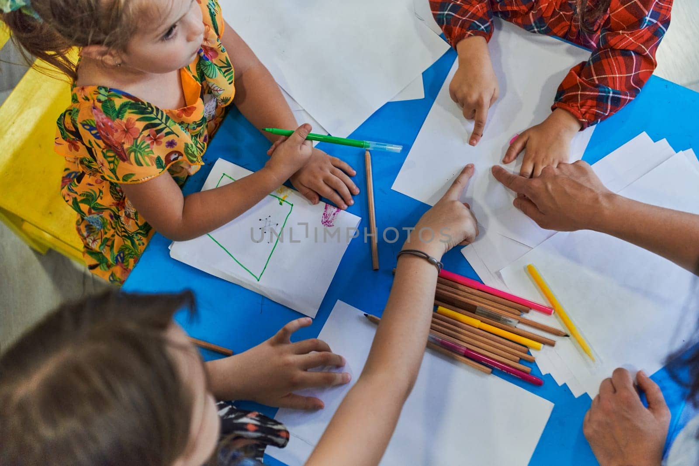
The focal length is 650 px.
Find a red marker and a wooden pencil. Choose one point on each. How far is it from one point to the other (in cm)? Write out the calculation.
Red marker: at (484, 360), depth ≈ 80.2 cm
Wooden pencil: at (498, 310), depth ≈ 82.6 cm
Gap across the image ≈ 6.3 cm
Depth gap = 82.6 - 80.2 = 2.4 cm
Straight-line distance = sqrt(gap across the image^2 + depth gap^2) = sqrt(6.3^2 + 2.4^2) = 6.7 cm
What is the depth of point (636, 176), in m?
0.870
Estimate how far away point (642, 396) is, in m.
0.794
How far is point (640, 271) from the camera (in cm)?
83.5
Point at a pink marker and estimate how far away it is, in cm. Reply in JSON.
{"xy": [495, 291], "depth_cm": 83.3}
